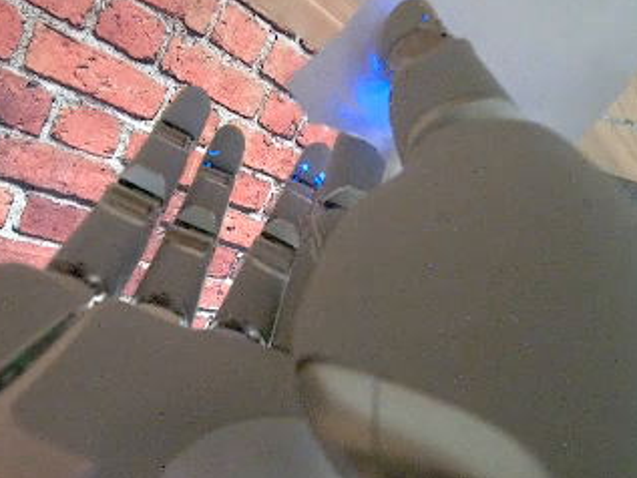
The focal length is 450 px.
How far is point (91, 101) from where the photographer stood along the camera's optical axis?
565 millimetres

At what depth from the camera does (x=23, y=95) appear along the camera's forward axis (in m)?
0.509

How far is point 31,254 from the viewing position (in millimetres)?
588

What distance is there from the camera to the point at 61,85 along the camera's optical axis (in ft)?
1.750

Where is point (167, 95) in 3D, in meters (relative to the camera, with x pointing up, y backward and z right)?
(0.197, -0.633, -0.225)

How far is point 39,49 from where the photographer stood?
1.645ft

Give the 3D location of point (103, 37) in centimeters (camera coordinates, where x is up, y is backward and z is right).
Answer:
(24.3, -54.5, -28.1)

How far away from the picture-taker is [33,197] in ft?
1.838

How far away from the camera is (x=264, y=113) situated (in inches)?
29.95

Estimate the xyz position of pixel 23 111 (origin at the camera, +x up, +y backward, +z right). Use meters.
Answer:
(0.148, -0.515, -0.370)

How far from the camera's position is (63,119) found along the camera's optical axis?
54.9cm

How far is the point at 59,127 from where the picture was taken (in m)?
0.550
